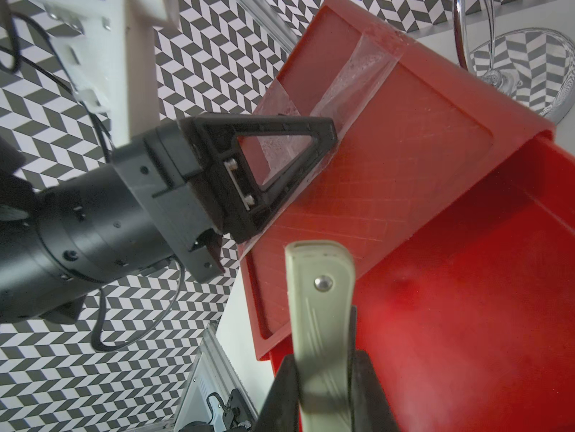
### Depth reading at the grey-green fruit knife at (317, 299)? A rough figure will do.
0.07 m

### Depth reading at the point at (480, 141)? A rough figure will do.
0.09 m

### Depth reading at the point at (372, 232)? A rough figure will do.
0.12 m

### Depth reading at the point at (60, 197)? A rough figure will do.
0.12 m

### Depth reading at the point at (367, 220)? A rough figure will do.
0.13 m

